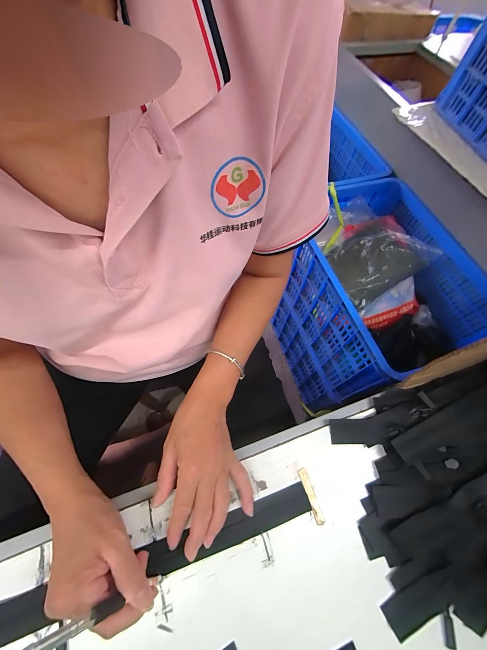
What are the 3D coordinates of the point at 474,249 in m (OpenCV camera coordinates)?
(0.611, -0.201, 0.678)

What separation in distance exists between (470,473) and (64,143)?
475mm

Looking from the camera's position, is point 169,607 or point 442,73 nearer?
point 169,607

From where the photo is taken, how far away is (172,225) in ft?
0.659

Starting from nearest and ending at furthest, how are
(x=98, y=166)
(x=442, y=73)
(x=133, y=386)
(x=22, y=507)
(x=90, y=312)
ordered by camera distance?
(x=98, y=166) < (x=90, y=312) < (x=22, y=507) < (x=133, y=386) < (x=442, y=73)

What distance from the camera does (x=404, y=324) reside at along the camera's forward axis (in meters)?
0.823

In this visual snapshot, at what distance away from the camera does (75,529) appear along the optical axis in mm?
238

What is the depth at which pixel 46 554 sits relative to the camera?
273mm

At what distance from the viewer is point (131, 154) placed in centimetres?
15.4

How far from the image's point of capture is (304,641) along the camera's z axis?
9.98 inches

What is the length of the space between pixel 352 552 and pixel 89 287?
390 millimetres

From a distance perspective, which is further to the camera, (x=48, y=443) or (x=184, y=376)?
(x=184, y=376)

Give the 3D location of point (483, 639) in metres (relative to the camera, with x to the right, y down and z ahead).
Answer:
(0.244, 0.320, 0.261)

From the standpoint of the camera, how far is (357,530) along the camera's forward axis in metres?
0.297

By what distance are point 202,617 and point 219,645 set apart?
0.088 feet

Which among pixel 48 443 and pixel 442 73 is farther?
pixel 442 73

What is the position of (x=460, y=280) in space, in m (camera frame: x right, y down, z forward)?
(0.618, -0.126, 0.732)

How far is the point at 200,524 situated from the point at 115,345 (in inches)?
8.55

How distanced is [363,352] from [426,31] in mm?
1379

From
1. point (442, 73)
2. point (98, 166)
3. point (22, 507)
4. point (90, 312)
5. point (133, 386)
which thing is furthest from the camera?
point (442, 73)

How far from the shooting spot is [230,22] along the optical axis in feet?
0.474

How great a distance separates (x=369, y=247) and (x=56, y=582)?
929mm

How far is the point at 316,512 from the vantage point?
30.2cm
